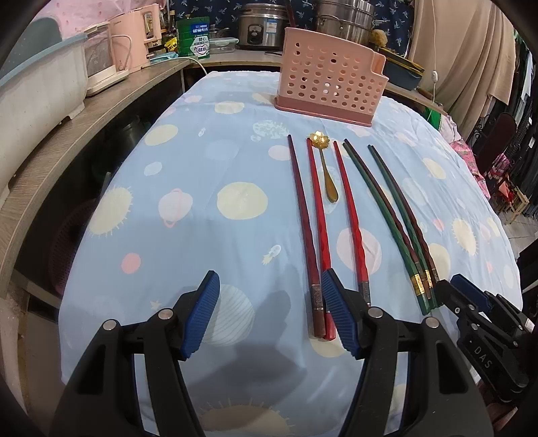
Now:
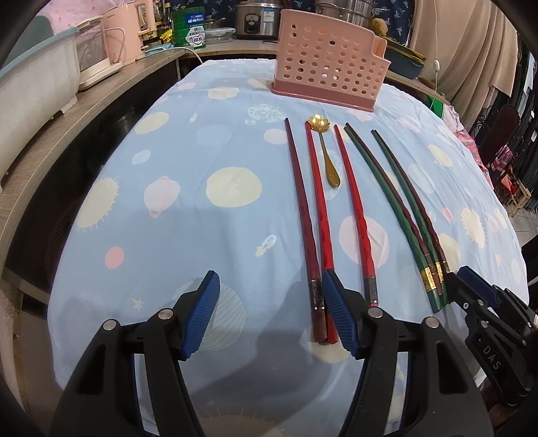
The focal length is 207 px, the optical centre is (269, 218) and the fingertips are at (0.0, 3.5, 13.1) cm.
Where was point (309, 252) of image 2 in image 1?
[310, 260]
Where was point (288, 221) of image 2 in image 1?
[291, 233]
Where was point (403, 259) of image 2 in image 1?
[394, 267]
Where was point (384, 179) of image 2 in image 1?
[379, 193]
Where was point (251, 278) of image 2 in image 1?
[258, 283]
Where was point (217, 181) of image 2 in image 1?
[227, 195]
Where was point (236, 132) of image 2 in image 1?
[242, 148]
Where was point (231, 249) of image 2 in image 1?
[241, 257]
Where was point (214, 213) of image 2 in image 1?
[224, 224]
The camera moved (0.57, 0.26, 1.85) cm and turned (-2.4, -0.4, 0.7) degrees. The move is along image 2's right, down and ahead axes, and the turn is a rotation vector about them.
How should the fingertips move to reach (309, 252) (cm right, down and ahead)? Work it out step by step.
Match in image 1: (310, 260)
Lens distortion: small
With the camera's turn undone = (310, 260) rotated by (2.4, 0.4, -0.7) degrees = (312, 251)
Shift in x = 312 - 309 = 3 px, too small to triangulate
Depth by eye ≈ 14.1 cm
Right of the camera = (x - centre x) × depth / focal length = (309 - 269) × 14.1 / 207 = 2.7 cm
Down from the camera = (y - centre y) × depth / focal length = (252 - 218) × 14.1 / 207 = 2.3 cm
Offset = (right, down, depth) - fingertips = (2.7, 2.3, 14.1) - (0.0, 3.5, 13.1) = (2.7, -1.2, 1.0) cm
Between the fingers? maybe
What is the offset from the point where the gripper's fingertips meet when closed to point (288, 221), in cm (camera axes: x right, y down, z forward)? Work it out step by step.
Match in image 1: (291, 233)
Lens distortion: small
With the camera's turn undone = (291, 233) rotated by (2.4, 0.4, -0.7) degrees = (293, 224)
Shift in x = 293 - 288 = 5 px, too small to triangulate
Depth by eye ≈ 15.5 cm
Right of the camera = (x - centre x) × depth / focal length = (288 - 269) × 15.5 / 207 = 1.4 cm
Down from the camera = (y - centre y) × depth / focal length = (221 - 218) × 15.5 / 207 = 0.2 cm
Offset = (right, down, depth) - fingertips = (1.4, 0.2, 15.5) - (0.0, 3.5, 13.1) = (1.4, -3.3, 2.4) cm
Between the fingers? no
